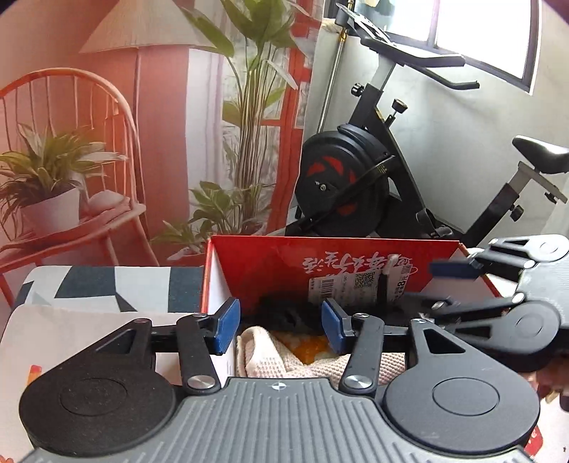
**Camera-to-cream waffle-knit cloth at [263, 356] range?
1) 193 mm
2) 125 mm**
1)

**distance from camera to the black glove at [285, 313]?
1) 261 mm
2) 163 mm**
1)

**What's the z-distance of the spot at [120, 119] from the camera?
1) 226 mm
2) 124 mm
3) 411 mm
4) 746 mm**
3)

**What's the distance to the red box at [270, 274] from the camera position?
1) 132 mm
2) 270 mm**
2)

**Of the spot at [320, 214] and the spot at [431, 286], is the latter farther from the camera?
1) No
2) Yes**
1)

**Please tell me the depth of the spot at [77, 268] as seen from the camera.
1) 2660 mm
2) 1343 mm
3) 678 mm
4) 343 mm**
4)

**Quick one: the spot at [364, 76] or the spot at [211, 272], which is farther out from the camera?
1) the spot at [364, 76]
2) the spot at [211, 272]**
1)

